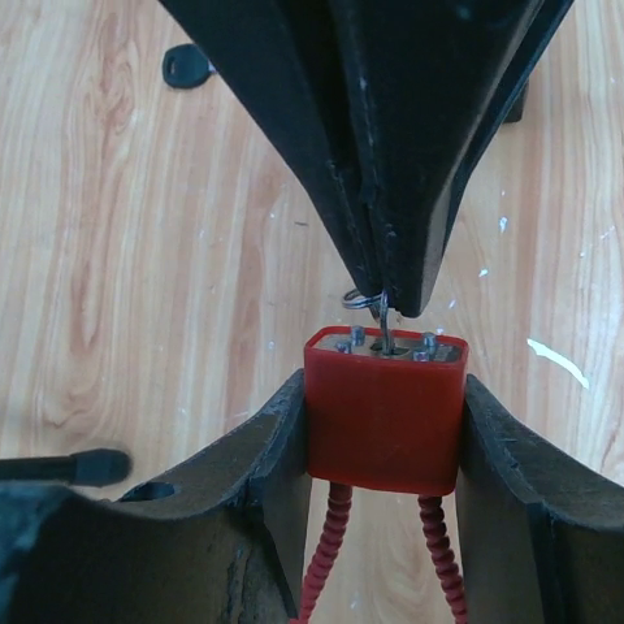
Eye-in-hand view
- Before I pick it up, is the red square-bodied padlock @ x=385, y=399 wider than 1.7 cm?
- Yes
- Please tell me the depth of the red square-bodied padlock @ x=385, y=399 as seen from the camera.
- It's about 109 mm away.
